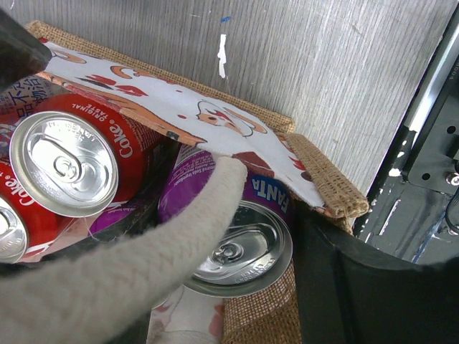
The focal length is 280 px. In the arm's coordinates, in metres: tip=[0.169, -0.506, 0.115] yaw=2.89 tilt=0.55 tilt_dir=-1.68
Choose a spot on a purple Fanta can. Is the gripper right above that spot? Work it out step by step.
Purple Fanta can: at (237, 251)
Where the gripper would land: (225, 205)
Offset right in the image ~ 0.009 m
Offset up in the image ~ -0.004 m
Image right, in the arm's axes = (cos(yaw), sin(yaw)) = (cos(2.89), sin(2.89)) = (-0.969, 0.249)
Image up, in the arm's axes = (-sin(yaw), cos(yaw)) = (-0.249, -0.969)
Move = offset right * image right + offset up * image up = 0.009 * (-0.969, 0.249) + (-0.004) * (-0.249, -0.969) = (-0.008, 0.006) m
Target = tip + move = (0.169, -0.506) + (-0.008, 0.006) = (0.161, -0.500) m
Length of the move = sqrt((-0.008)**2 + 0.006**2) = 0.010 m
Lined up (within 0.02 m)? 0.010 < 0.02, so yes
